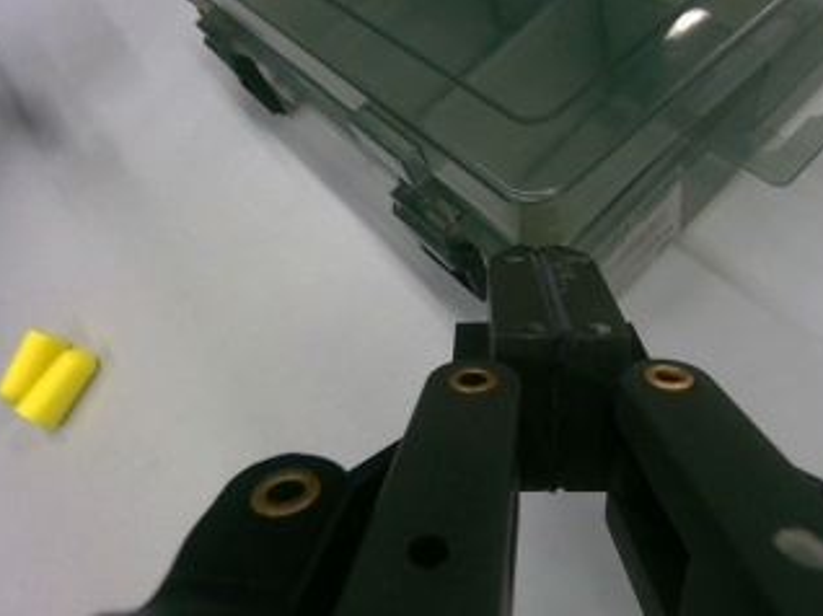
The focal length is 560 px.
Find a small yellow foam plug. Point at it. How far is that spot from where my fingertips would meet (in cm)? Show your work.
Where the fingertips would meet: at (540, 338), depth ≈ 11.2 cm
Small yellow foam plug: at (53, 368), depth ≈ 17.6 cm
Ahead = object depth - fingertip depth = 17.6 - 11.2 = 6.4 cm
Right of the fingertips ≈ -14.9 cm
Down from the fingertips ≈ 1.4 cm
Straight-line distance = √(ahead² + right² + down²) = √(6.4² + (-14.9)² + 1.4²) = 16.3 cm
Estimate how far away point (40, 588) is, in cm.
15.7
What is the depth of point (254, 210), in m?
0.194
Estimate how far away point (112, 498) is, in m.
0.162
